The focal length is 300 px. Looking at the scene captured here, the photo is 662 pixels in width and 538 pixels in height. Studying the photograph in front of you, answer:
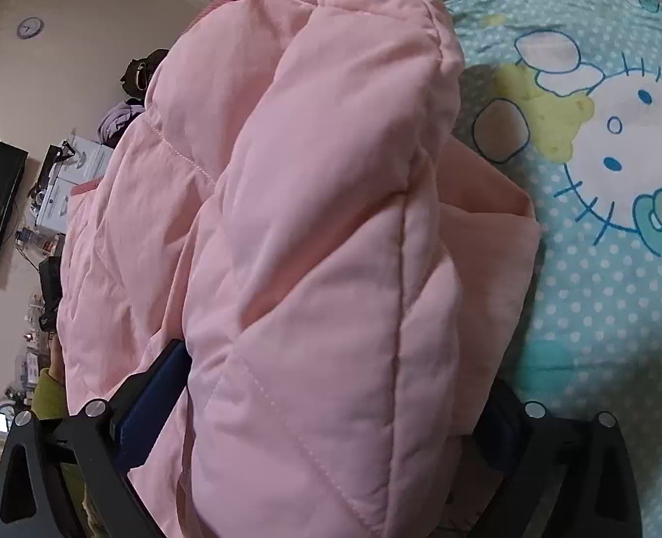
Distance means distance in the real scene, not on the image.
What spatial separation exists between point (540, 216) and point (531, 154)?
0.024 metres

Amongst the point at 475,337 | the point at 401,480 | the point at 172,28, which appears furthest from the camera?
the point at 172,28

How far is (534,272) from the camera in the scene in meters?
0.083

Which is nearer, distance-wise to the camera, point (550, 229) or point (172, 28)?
point (550, 229)

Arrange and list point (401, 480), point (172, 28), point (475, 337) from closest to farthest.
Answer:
point (401, 480) → point (475, 337) → point (172, 28)

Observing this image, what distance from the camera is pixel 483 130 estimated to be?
0.331ft

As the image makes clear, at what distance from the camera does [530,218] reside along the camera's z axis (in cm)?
7.7

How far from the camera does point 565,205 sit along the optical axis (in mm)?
78

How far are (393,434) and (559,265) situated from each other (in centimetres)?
7.4

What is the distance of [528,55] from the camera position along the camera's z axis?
87mm

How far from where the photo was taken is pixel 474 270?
78 millimetres

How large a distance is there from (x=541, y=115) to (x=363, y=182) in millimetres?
92

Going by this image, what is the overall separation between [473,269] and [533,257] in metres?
0.021

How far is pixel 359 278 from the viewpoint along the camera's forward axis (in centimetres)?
5.6

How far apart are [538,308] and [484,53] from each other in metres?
0.115

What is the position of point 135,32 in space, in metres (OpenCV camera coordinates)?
(-1.609, -1.981, 1.530)

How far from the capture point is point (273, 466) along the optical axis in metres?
0.060

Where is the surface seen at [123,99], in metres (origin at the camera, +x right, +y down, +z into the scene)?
(-1.505, -1.241, 1.568)

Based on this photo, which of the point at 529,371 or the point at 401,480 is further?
the point at 529,371

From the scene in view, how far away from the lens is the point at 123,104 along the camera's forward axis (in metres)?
1.296

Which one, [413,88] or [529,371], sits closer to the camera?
[413,88]

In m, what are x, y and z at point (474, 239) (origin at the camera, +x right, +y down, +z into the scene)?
(0.041, -0.008, 0.079)

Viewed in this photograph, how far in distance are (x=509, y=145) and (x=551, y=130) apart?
1.9 cm
